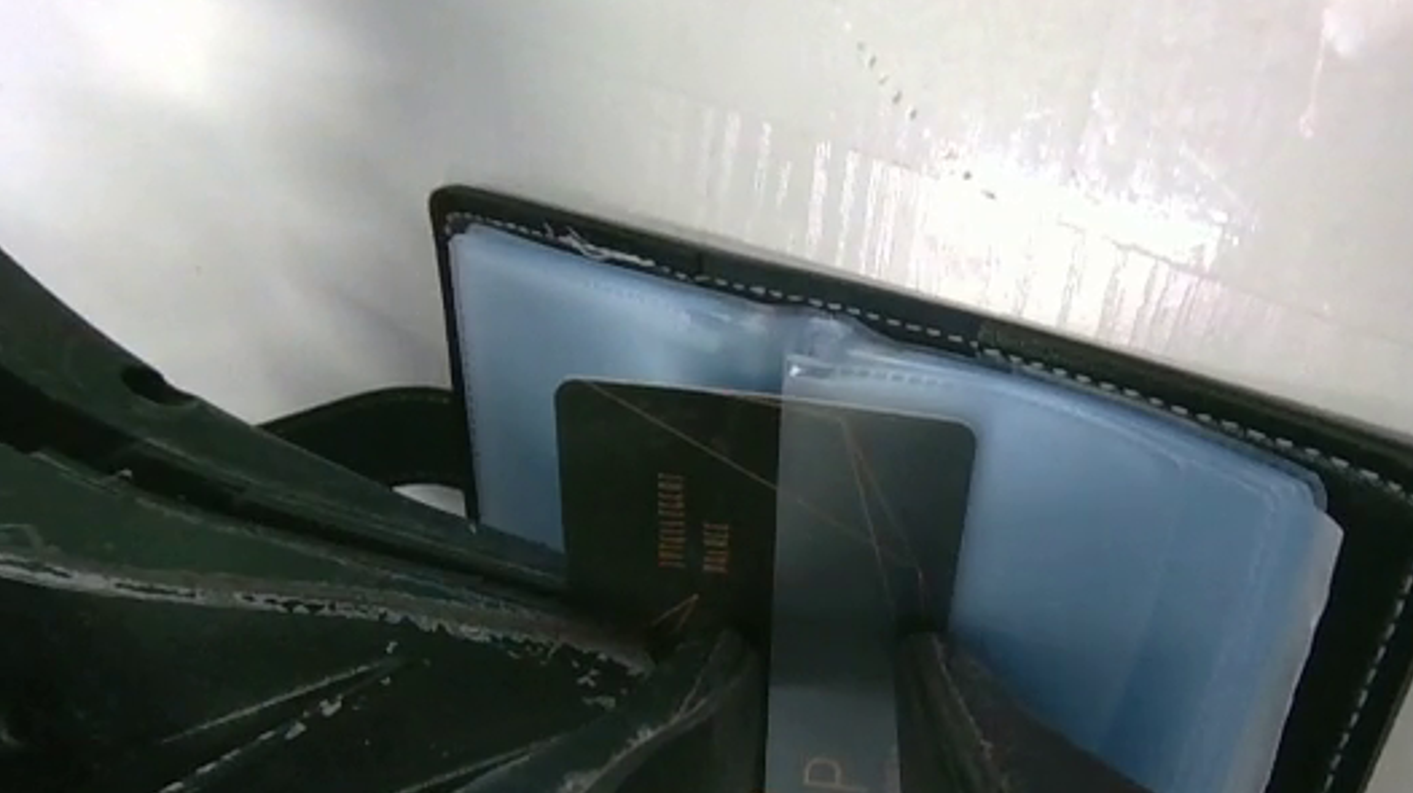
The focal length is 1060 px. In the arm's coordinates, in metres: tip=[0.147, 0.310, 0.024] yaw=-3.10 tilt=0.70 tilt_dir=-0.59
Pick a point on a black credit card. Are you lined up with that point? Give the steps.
Black credit card: pixel (664, 512)
Where the gripper would land if it went straight down: (828, 647)
Gap right in the picture: about -0.021 m
Gap up in the picture: about 0.019 m
Picture right, in the arm's axes = (cos(yaw), sin(yaw)) = (cos(-3.10), sin(-3.10)) = (-0.999, -0.042)
Picture up, in the arm's axes = (-sin(yaw), cos(yaw)) = (0.042, -0.999)
Move = gap right * picture right + gap up * picture up = -0.021 * (-0.999, -0.042) + 0.019 * (0.042, -0.999) = (0.022, -0.018) m
Goal = tip + move = (0.147, 0.310) + (0.022, -0.018) = (0.169, 0.292) m
Distance to move = sqrt(0.022^2 + (-0.018)^2) = 0.028 m
Lined up (within 0.02 m)? 0.028 >= 0.02, so no
